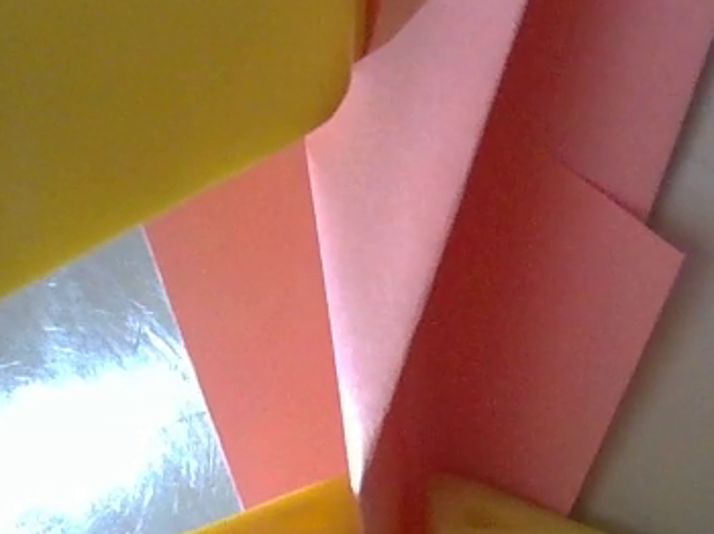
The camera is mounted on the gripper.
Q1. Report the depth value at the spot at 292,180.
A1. That's 10.1 centimetres.

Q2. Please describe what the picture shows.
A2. The picture shows a close view of folded pinkish-red, paper-like sheets among yellow parts, with a bright silver surface on the left and a plain greyish surface on the right.

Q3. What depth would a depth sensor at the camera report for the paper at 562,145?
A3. It's 7.0 centimetres away.

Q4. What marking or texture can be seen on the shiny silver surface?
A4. The silver surface bears fine scratches or streaks.

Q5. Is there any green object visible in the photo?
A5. No, there is not.

